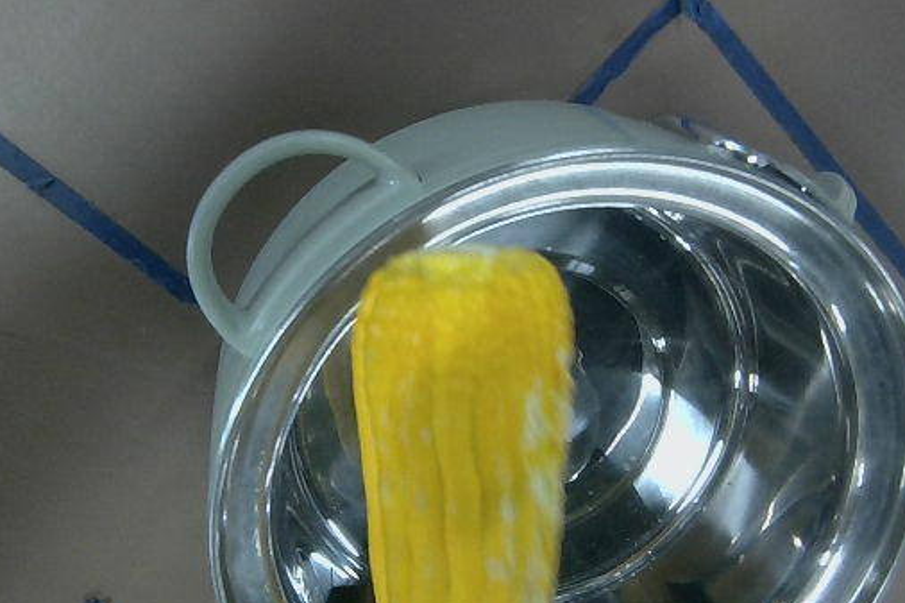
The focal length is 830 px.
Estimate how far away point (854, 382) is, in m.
0.287
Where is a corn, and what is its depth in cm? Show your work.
Pixel: (465, 331)
Edges: (367, 502), (562, 502)
Span in pixels = 562 - 367 = 195 px
Actual span ≈ 5.3 cm
Distance from the camera = focal length * actual span / span in pixels = 830 * 5.3 / 195 = 22.6 cm
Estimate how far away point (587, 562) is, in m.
0.364
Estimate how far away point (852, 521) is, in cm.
30.0
